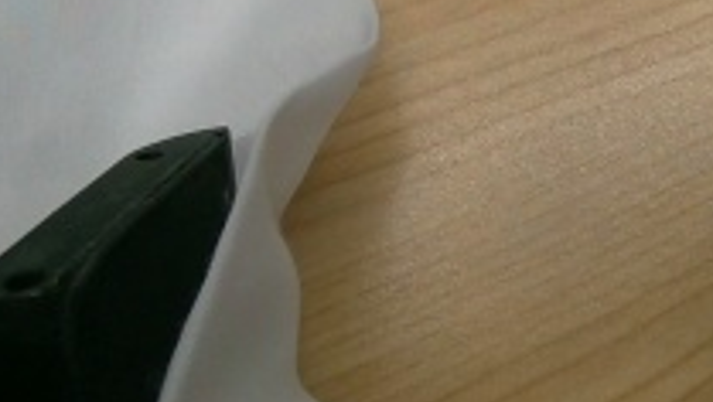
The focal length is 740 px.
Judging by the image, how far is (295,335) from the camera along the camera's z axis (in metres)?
0.100

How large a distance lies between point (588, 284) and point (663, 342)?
0.012 m

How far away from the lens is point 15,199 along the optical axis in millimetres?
95

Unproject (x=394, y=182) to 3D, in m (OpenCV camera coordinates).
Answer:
(0.006, -0.003, 0.107)

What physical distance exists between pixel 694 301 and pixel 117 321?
69 millimetres

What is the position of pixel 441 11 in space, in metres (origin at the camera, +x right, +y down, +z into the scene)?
(0.014, -0.030, 0.117)

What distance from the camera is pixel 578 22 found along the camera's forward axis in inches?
4.41

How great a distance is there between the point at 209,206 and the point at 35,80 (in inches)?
1.20

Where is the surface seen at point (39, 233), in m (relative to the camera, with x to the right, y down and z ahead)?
(-0.028, 0.003, 0.072)

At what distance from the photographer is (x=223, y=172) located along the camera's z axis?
8.9 cm

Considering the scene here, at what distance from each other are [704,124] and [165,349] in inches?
3.06

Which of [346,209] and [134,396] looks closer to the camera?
[134,396]

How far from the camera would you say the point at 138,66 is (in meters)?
0.101

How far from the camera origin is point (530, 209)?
0.336 feet

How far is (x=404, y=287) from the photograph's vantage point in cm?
10.2

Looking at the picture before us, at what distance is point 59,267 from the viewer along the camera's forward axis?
65 mm

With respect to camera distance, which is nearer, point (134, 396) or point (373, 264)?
point (134, 396)

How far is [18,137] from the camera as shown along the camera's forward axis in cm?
9.6

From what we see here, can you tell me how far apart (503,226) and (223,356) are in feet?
0.134

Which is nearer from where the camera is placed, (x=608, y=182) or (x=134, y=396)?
(x=134, y=396)
